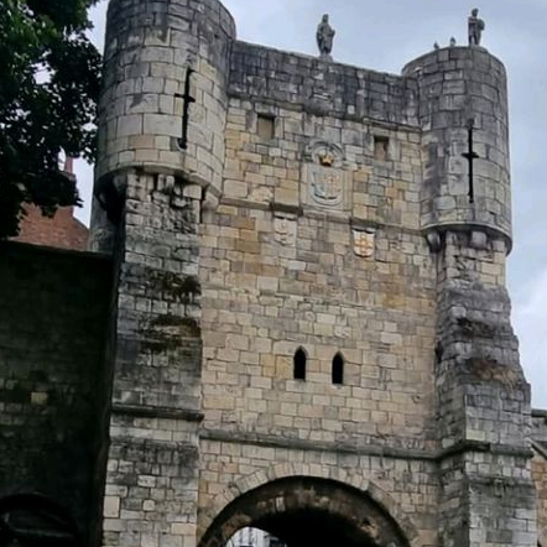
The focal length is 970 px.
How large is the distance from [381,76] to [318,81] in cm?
131

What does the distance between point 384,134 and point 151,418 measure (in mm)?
7086

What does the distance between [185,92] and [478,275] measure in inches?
232

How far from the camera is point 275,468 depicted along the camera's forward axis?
1509 cm

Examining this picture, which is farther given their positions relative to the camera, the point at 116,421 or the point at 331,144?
the point at 331,144

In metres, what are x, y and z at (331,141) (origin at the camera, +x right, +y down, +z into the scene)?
(1.02, -2.32, 17.35)

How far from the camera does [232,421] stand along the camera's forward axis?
49.8 feet

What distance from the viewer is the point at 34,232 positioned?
2906cm

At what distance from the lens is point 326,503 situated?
1529 centimetres

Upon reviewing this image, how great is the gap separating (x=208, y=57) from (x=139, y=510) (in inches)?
299

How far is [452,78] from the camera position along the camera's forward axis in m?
18.0

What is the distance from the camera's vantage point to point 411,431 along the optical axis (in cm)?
1613

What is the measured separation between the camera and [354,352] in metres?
16.3

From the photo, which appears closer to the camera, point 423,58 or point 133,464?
point 133,464

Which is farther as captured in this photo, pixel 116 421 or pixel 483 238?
pixel 483 238

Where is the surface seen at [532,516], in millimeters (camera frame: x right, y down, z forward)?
(4099, 3842, 15268)

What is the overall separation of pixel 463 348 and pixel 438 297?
1.24 metres

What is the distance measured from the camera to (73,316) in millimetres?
16860

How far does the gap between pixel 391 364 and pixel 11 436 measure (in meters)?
6.41

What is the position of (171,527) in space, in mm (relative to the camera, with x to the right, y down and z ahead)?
(-1426, 3550, 13441)

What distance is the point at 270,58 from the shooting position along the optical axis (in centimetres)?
1750
